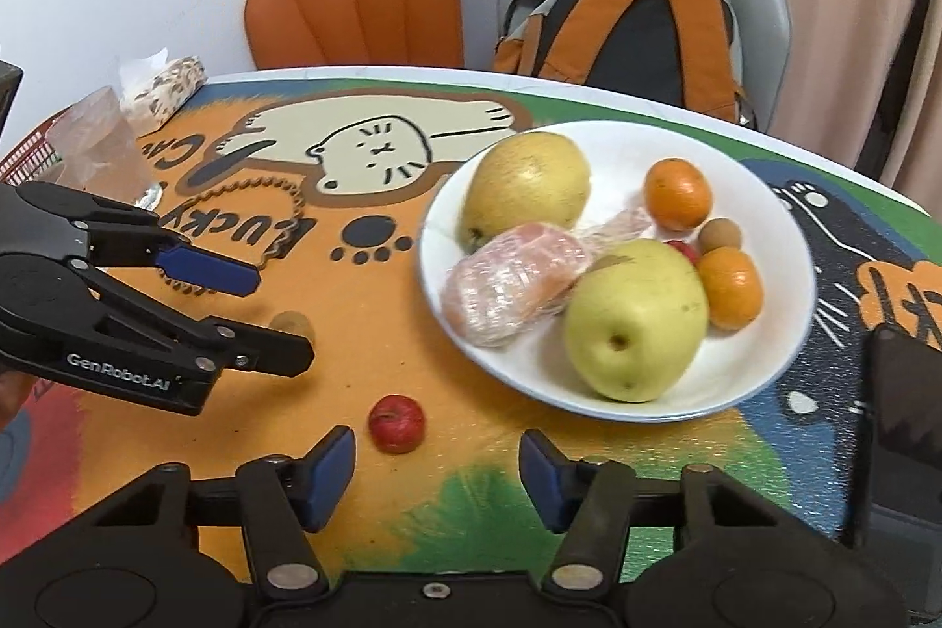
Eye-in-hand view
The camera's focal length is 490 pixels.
the small red fruit seen at x=397, y=423 is the destination; in depth from the camera, the backpack seen at x=637, y=35 goes closer
Along the image's vertical axis, the backpack seen at x=637, y=35 is displaced from the white plate seen at x=767, y=347 in this direction: up.
Relative to the white plate seen at x=767, y=347, the small red fruit seen at x=397, y=423 is on the left in the image.
Moving the small red fruit seen at x=397, y=423 over to the backpack seen at x=637, y=35 requires a horizontal shift in the frame to the right.
the on-screen vertical direction for getting the backpack seen at x=637, y=35 to the small red fruit seen at x=397, y=423 is down
Pushing the white plate seen at x=767, y=347 to the backpack seen at x=637, y=35 moves it, in depth from the camera, farther
